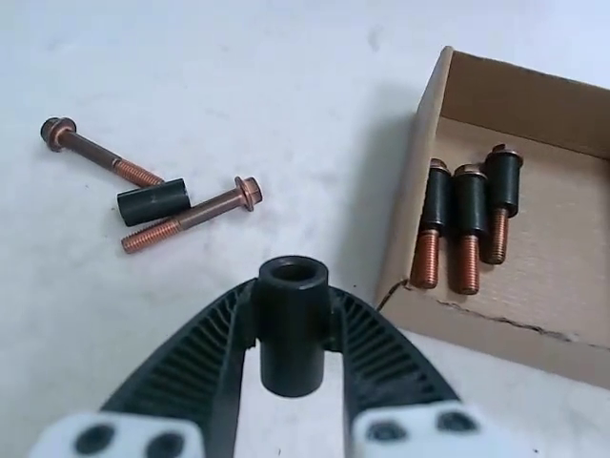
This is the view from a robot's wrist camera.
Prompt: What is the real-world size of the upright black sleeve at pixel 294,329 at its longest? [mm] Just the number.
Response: 42

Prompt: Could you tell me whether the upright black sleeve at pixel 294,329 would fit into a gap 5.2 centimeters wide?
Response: yes

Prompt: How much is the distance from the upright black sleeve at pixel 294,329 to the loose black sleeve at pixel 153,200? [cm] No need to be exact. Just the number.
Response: 13

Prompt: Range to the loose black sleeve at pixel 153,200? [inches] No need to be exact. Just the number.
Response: 9

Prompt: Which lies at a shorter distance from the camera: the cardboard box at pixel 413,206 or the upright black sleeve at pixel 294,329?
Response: upright black sleeve

